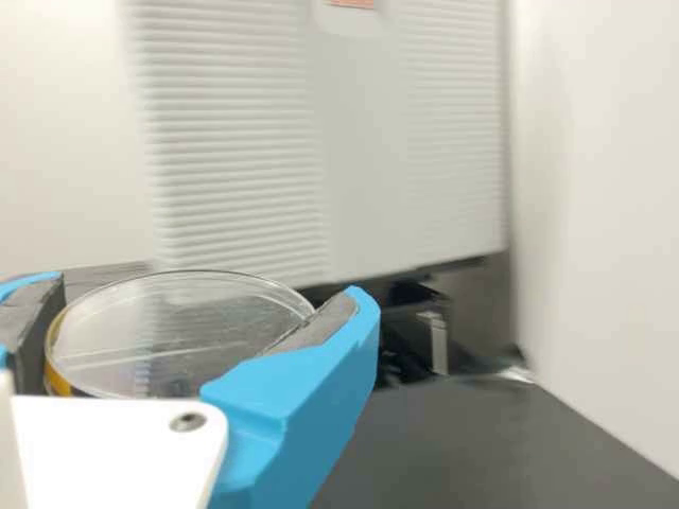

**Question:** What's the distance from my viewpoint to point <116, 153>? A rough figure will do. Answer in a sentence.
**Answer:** Relative to the camera, point <116, 153> sits at a depth of 801 mm.

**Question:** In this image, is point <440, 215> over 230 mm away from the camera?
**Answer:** yes

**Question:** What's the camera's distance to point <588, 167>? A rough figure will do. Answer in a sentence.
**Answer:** The distance between the lens and point <588, 167> is 368 mm.

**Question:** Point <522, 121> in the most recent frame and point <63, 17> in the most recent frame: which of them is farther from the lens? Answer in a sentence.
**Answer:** Comparing how far point <522, 121> in the most recent frame and point <63, 17> in the most recent frame are from the camera, the farther is point <63, 17> in the most recent frame.

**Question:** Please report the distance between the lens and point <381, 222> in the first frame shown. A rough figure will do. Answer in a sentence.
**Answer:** The camera sees point <381, 222> in the first frame shown at a depth of 400 mm.

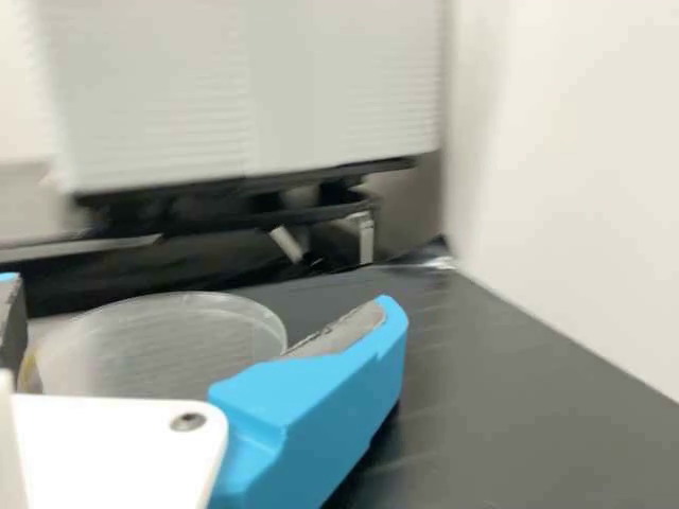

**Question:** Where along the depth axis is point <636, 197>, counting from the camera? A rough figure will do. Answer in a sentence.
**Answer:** The range from the camera to point <636, 197> is 271 mm.

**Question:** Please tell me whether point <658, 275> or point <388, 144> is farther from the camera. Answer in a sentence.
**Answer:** Of point <658, 275> and point <388, 144>, the camera is farther from point <388, 144>.

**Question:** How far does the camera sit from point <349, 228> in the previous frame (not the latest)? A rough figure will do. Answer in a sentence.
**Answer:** Point <349, 228> in the previous frame (not the latest) appears at a camera distance of 394 mm.

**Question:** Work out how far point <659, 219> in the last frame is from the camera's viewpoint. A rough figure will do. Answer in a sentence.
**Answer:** The camera is separated from point <659, 219> in the last frame by 259 mm.

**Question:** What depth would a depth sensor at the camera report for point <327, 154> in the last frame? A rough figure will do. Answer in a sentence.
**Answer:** From the lens, point <327, 154> in the last frame is about 377 mm away.

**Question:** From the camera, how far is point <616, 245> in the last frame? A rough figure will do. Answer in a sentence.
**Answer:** From the look of it, point <616, 245> in the last frame is 287 mm from the camera.

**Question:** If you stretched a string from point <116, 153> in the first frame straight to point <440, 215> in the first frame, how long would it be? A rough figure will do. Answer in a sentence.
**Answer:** Point <440, 215> in the first frame lies at a distance from point <116, 153> in the first frame of about 617 mm.

